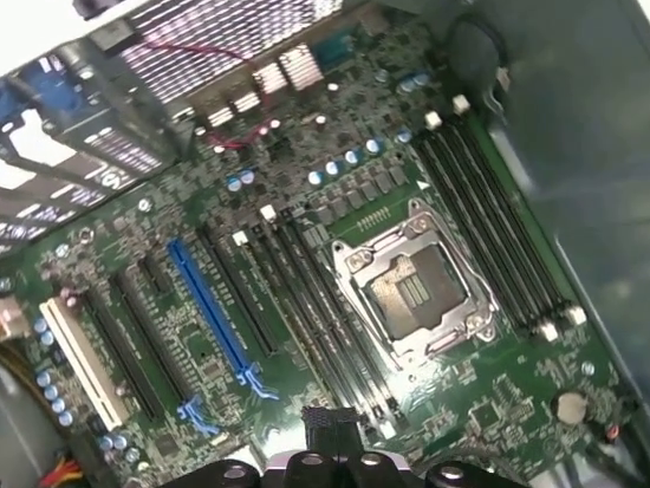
shallower of the spot at pixel <206, 40> and the spot at pixel <488, 359> - the spot at pixel <206, 40>
the spot at pixel <147, 110> camera distance - 0.24 metres
depth reading for the spot at pixel <53, 209> - 0.25 metres
depth reading for the spot at pixel <181, 395> - 0.28 metres
